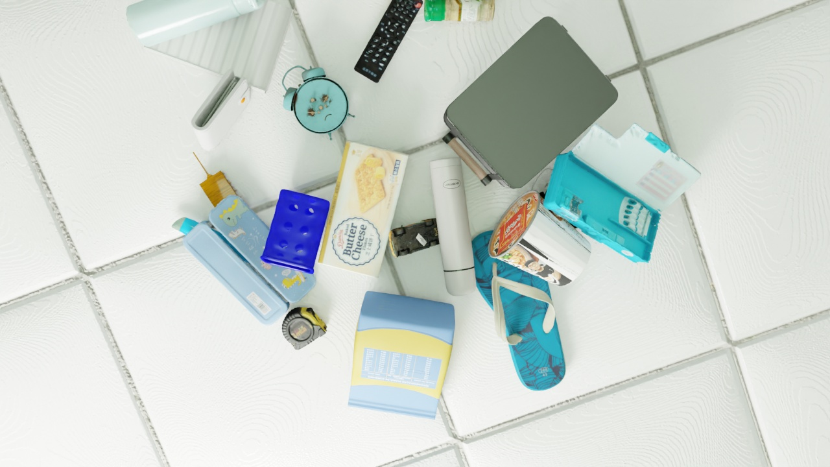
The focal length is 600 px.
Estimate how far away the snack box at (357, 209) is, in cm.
97.5
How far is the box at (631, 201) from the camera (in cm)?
92.3
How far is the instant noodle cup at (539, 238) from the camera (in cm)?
93.6
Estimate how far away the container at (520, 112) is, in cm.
91.8
